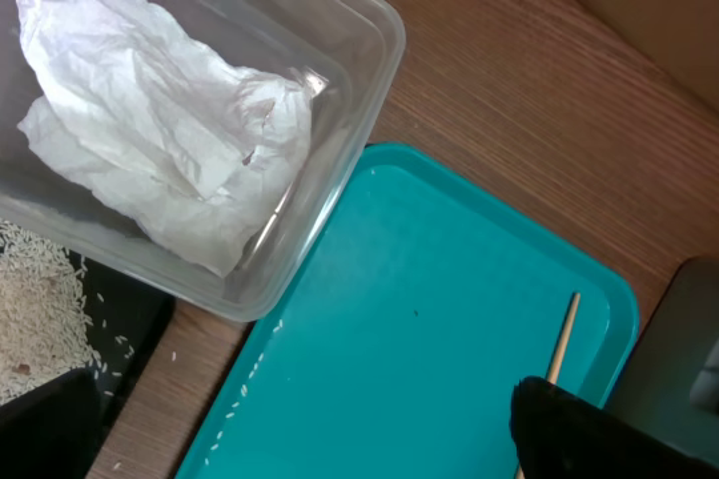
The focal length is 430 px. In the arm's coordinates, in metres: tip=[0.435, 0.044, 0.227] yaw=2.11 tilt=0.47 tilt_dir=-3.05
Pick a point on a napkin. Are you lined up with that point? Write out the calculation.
Napkin: pixel (175, 120)
Spot straight below the gripper: (250, 295)
Error right in the image ≈ -0.041 m
Error up in the image ≈ 0.098 m
Image right, in the arm's axes = (cos(yaw), sin(yaw)) = (cos(2.11), sin(2.11)) = (-0.513, 0.858)
Image up, in the arm's axes = (-sin(yaw), cos(yaw)) = (-0.858, -0.513)
Move = error right × image right + error up × image up = -0.041 × (-0.513, 0.858) + 0.098 × (-0.858, -0.513) = (-0.063, -0.085) m
Goal = tip + move = (0.435, 0.044) + (-0.063, -0.085) = (0.372, -0.041) m
Length of the move = √((-0.063)² + (-0.085)²) = 0.106 m
Lined up (within 0.02 m)? 0.106 ≥ 0.02, so no
